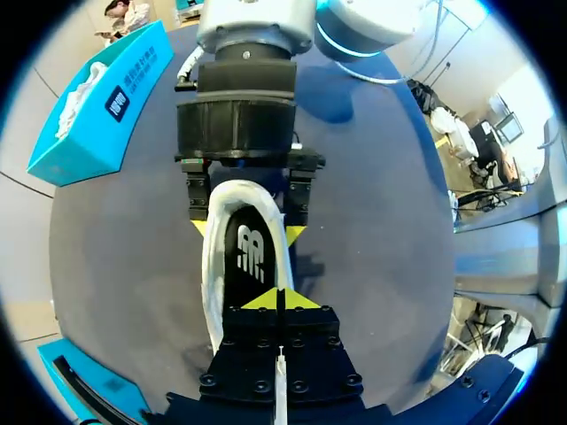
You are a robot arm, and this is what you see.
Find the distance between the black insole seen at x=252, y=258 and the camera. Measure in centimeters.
18.8
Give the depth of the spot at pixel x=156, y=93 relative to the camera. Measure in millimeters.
268
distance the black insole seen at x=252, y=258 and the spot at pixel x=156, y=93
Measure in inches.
15.7
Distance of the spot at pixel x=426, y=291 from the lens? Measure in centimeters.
23.8
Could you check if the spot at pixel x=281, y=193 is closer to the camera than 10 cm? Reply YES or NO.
NO.
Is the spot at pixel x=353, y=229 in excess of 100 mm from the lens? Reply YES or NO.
YES.
